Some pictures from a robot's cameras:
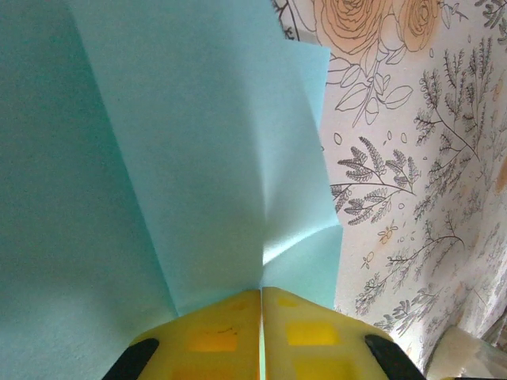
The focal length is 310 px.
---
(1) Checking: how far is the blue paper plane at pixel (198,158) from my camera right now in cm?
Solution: 7.3 cm
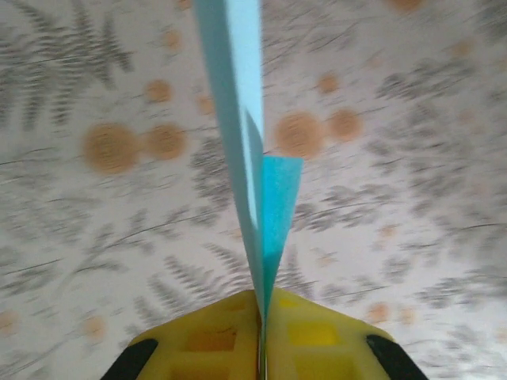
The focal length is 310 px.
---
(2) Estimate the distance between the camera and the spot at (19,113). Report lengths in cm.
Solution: 22.2 cm
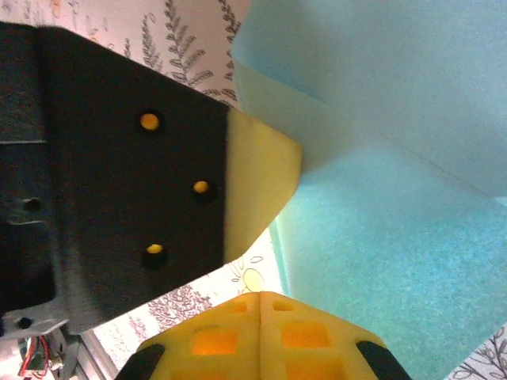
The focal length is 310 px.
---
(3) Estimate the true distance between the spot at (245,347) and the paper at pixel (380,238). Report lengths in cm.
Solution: 4.8 cm
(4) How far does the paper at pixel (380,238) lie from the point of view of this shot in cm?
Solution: 8.7 cm
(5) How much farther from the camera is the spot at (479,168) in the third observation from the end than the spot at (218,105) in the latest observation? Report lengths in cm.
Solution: 15.6 cm
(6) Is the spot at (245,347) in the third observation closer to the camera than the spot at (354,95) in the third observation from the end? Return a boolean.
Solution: true
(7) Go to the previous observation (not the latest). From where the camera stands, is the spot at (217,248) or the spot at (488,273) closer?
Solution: the spot at (217,248)
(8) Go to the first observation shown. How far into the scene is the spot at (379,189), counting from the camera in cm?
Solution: 13.6 cm
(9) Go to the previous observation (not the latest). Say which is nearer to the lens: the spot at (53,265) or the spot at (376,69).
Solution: the spot at (53,265)
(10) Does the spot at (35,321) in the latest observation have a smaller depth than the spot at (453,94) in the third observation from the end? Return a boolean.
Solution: true
